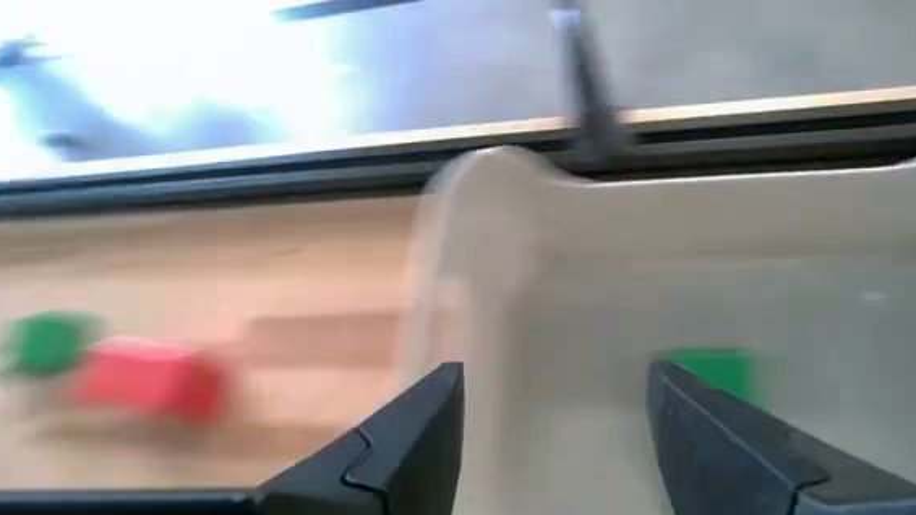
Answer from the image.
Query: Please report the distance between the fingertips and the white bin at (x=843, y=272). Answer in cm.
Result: 16.4 centimeters
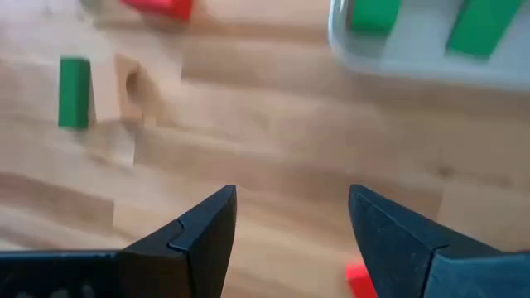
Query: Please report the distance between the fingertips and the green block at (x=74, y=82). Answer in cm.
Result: 29.0 centimeters
